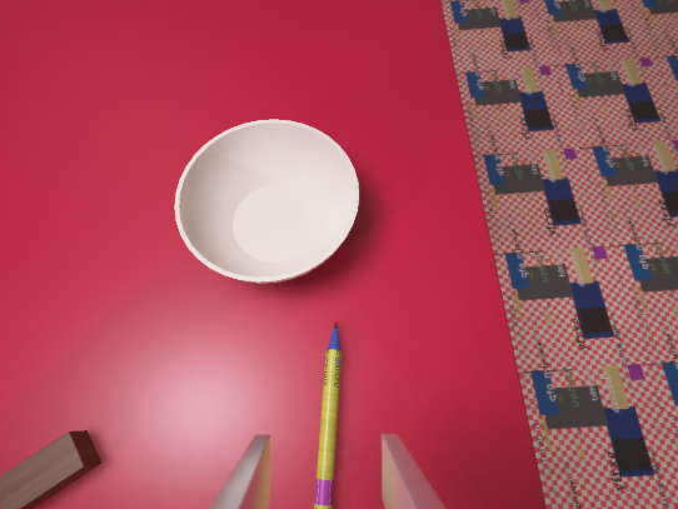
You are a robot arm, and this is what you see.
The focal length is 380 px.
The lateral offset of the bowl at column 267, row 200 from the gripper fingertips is 46 mm to the left.
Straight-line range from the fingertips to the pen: 116 mm.
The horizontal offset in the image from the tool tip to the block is 170 mm to the left.
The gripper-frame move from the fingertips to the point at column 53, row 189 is 225 mm to the left, 146 mm up and 189 mm forward.
